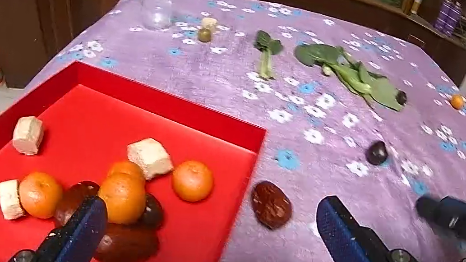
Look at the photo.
[request] Which side of the frame, left or right, would you cut away to lose the small orange @ 191,179 while keeping the wrinkled brown date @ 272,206?
[reply] left
[request] Which way, right or left in the camera's view, would the wrinkled brown date move if kicked on the side turned toward the small orange @ 191,179?
[reply] right
